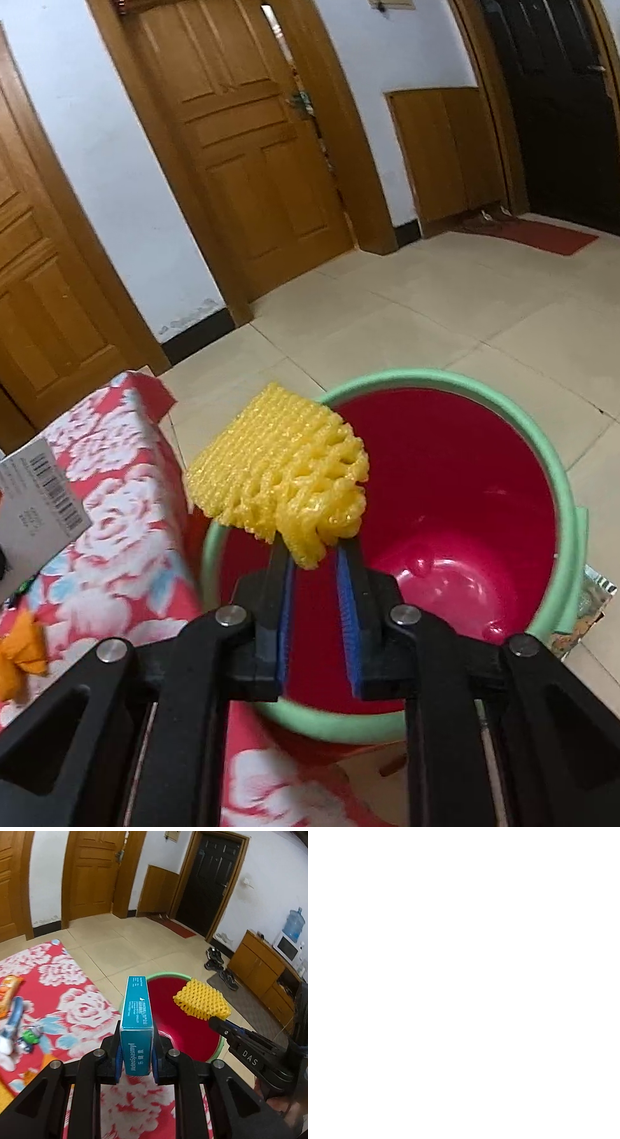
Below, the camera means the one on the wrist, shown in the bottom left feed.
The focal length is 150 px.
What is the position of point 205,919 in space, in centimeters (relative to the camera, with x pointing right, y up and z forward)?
(89.2, 110.7, 218.0)

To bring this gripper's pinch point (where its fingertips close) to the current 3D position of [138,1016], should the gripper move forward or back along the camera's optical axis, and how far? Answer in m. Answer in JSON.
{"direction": "back", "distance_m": 0.038}

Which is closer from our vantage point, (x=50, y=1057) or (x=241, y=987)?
(x=50, y=1057)

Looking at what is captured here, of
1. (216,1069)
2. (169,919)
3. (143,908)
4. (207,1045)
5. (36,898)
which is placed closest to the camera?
(216,1069)

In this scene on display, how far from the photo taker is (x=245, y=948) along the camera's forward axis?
1.36m

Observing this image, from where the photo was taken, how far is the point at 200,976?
4.602 feet

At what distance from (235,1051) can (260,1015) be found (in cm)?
161.7

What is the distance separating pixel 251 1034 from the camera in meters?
0.18

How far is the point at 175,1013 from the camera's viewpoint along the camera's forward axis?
17.97 inches

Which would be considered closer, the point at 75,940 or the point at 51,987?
the point at 51,987

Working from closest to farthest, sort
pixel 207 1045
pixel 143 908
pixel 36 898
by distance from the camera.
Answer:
pixel 207 1045
pixel 36 898
pixel 143 908

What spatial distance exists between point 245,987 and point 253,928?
888 mm

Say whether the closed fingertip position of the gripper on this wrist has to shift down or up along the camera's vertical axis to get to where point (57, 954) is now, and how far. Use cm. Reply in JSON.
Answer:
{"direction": "up", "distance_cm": 11.5}

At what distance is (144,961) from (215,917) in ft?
4.86

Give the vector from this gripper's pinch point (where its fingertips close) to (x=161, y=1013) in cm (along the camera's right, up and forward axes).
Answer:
(3.9, -5.5, 33.7)

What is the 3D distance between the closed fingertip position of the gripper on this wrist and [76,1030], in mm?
117

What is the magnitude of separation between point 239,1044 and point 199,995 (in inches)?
4.04

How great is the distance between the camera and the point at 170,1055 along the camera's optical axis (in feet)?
0.25

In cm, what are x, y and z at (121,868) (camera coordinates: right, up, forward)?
(-39.8, 164.0, 151.8)

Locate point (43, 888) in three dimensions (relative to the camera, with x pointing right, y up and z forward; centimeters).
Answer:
(-104.7, 96.5, 87.2)

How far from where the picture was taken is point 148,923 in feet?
6.66

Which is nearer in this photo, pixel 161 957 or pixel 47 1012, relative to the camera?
pixel 47 1012

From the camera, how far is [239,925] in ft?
5.68

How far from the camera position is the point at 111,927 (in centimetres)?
164.9

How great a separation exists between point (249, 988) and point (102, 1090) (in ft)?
5.89

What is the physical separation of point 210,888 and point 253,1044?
100.76 inches

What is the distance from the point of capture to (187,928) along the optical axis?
237.5 cm
